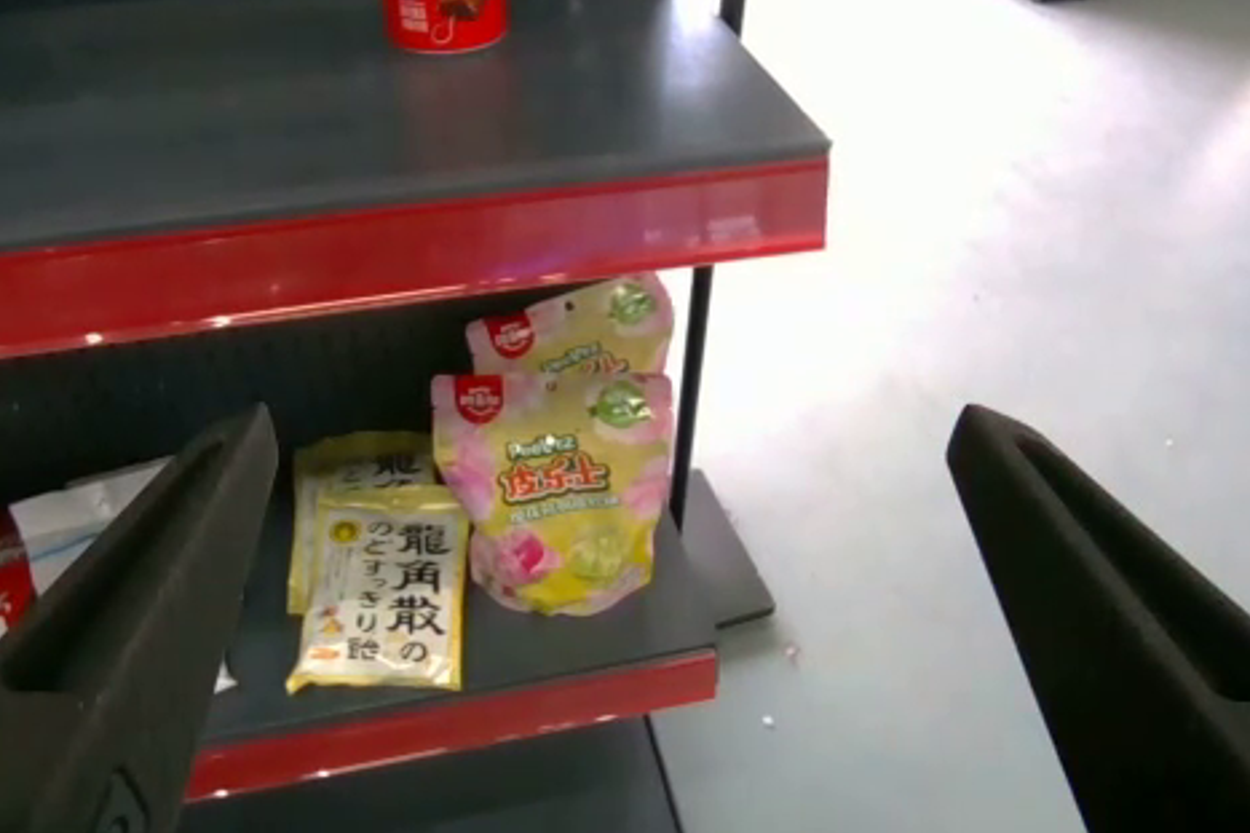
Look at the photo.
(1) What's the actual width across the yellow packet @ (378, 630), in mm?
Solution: 120 mm
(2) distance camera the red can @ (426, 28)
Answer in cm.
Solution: 46.2 cm
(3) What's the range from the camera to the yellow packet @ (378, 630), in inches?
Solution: 27.4 in
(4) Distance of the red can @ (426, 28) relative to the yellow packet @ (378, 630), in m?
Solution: 0.435 m
